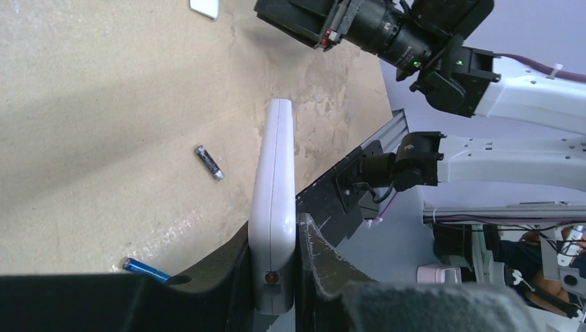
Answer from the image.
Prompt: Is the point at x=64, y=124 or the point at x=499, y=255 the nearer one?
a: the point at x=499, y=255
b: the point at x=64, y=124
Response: b

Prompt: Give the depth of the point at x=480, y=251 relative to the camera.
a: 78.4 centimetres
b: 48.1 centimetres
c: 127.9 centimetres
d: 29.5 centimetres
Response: c

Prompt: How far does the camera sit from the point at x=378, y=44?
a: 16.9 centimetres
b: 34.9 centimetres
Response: b

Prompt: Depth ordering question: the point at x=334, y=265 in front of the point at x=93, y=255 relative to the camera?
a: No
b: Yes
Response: b

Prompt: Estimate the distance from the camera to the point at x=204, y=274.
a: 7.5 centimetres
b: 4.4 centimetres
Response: a

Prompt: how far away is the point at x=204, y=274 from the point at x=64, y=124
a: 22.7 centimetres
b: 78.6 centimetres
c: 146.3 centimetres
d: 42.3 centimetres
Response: a

